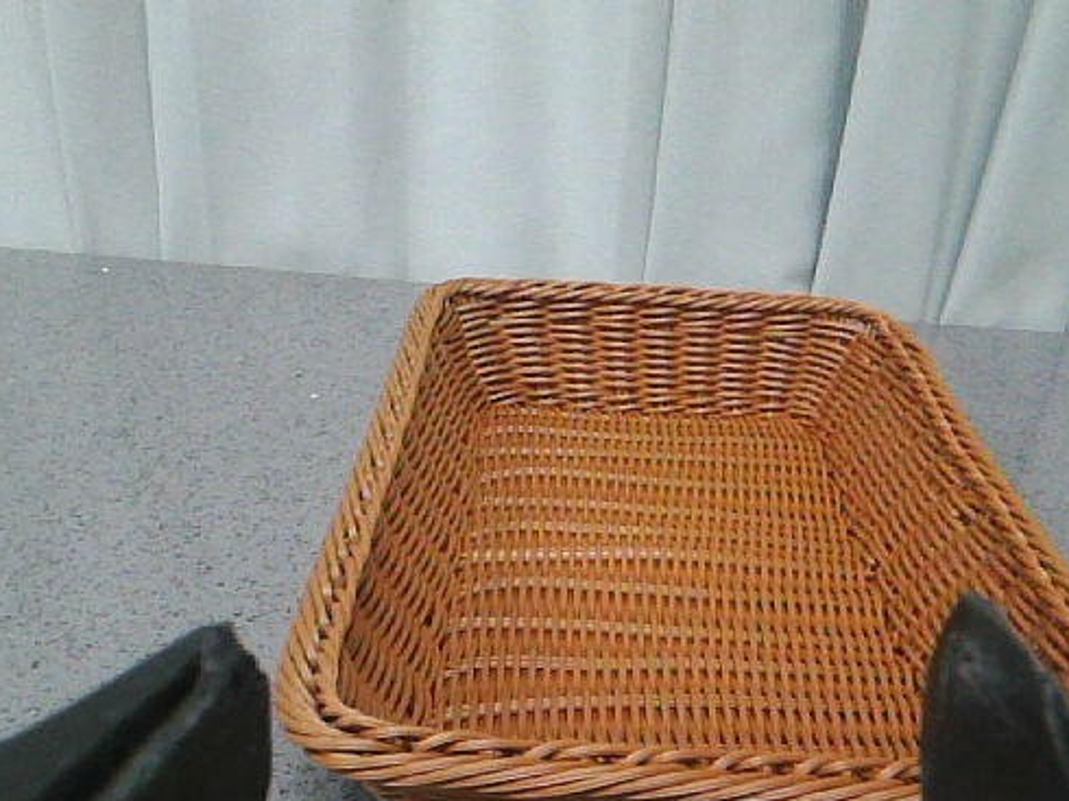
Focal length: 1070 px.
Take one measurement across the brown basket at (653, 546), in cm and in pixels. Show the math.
Actual span ~ 24.2 cm
Opposite edges: (314, 569), (1067, 565)
Apparent span = sqrt((1067 - 314)**2 + (569 - 565)**2) = 753 px
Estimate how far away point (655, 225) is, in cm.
69.4
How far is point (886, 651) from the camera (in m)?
0.399
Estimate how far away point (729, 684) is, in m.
0.374
